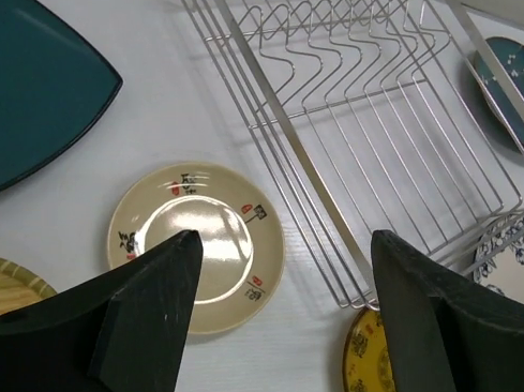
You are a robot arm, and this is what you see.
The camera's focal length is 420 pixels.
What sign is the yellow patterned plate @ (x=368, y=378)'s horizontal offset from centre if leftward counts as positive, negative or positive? negative
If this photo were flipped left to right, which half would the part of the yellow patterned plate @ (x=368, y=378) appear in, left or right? left
